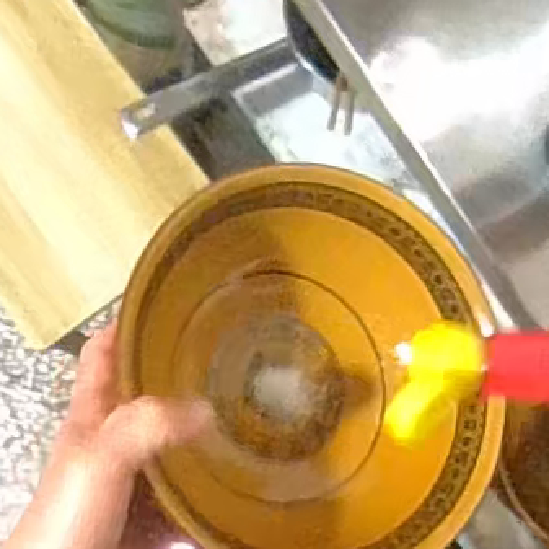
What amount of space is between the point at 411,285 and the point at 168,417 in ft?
0.525

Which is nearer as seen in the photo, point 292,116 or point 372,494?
point 372,494

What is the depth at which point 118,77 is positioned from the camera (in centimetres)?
96.9

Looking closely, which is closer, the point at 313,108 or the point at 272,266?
the point at 272,266

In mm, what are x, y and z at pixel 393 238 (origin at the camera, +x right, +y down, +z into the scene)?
(58, -17, 450)

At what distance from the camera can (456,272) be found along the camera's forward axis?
448mm

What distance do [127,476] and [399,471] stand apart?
153mm

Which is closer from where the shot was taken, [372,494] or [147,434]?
[147,434]

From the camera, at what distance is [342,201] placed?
17.15 inches

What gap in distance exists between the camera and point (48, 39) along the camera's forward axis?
3.135 ft

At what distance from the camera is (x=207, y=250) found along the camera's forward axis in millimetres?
421

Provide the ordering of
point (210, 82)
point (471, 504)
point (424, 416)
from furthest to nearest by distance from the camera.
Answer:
point (210, 82) → point (471, 504) → point (424, 416)

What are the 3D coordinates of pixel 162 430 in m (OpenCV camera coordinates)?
(-0.043, 0.060, 0.350)

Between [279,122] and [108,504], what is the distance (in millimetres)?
648

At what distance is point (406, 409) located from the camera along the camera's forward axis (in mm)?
335

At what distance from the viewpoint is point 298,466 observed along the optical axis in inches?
17.35

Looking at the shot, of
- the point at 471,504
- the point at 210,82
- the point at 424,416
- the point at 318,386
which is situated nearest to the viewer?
the point at 424,416

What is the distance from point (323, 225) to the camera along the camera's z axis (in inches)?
17.53

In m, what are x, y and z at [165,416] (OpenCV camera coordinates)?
(-0.042, 0.055, 0.352)

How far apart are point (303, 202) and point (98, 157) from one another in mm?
559

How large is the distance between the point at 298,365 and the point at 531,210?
24.4 centimetres

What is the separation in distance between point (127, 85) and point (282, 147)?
0.587ft

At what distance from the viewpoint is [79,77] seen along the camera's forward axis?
957 millimetres
